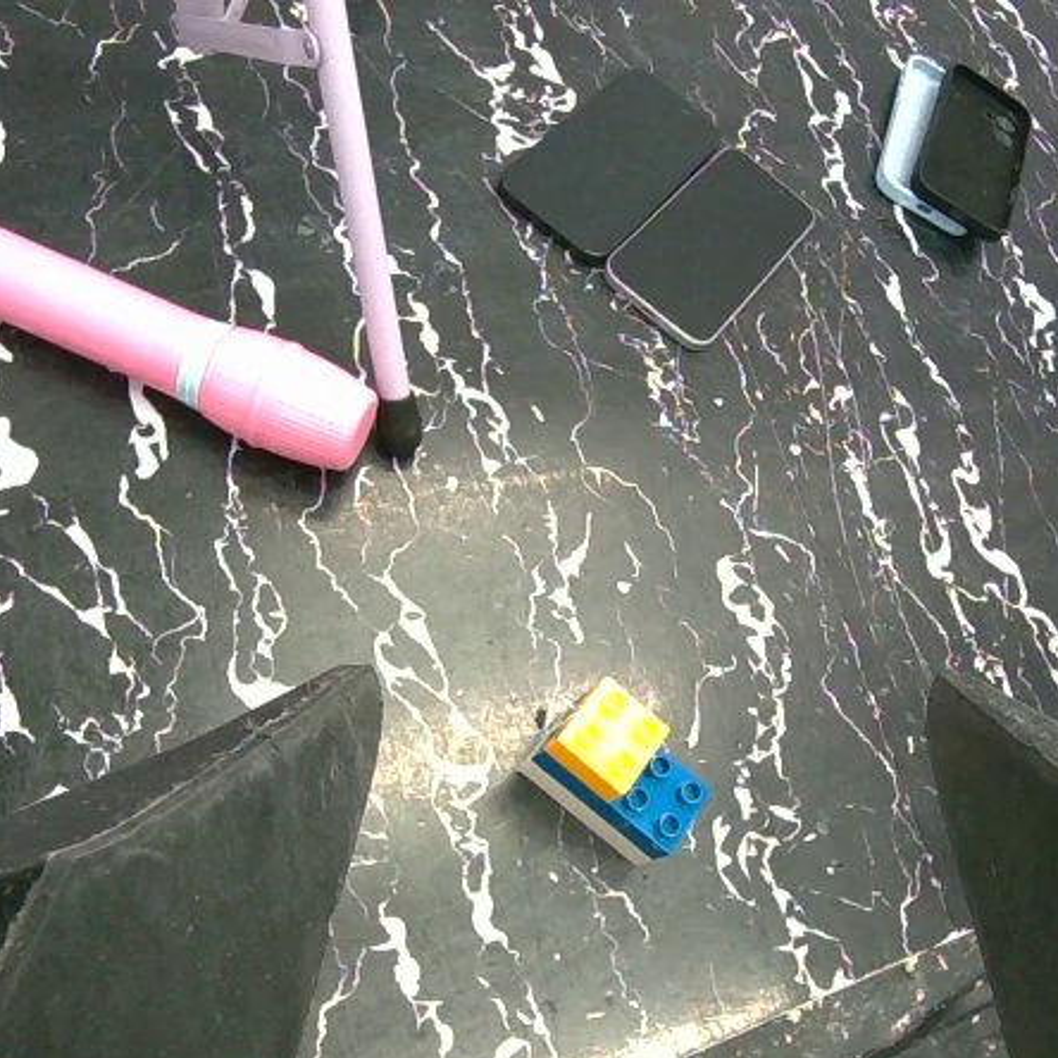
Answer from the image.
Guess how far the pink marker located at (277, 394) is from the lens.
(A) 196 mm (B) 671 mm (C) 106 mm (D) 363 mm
(D)

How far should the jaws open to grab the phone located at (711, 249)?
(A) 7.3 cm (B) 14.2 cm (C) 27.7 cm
(A)

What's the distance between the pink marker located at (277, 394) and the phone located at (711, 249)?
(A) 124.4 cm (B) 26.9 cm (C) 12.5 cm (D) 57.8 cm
(B)

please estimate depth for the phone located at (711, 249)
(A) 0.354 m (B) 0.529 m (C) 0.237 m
(B)

